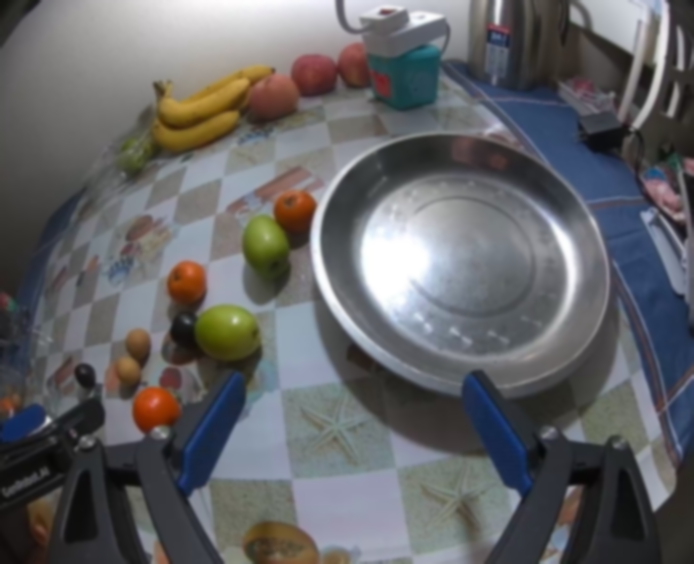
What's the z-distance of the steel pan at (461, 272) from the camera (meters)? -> 0.200 m
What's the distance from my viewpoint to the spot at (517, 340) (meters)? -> 0.168 m
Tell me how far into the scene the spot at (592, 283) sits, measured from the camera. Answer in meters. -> 0.156 m
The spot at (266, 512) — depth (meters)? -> 0.136 m
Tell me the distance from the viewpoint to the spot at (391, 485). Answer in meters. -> 0.138 m
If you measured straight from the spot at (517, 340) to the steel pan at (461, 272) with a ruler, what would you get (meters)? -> 0.065 m
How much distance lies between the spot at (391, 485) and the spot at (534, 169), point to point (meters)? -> 0.276 m
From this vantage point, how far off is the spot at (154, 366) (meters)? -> 0.201 m
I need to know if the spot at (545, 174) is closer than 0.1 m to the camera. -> no
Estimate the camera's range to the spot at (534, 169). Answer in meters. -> 0.208 m
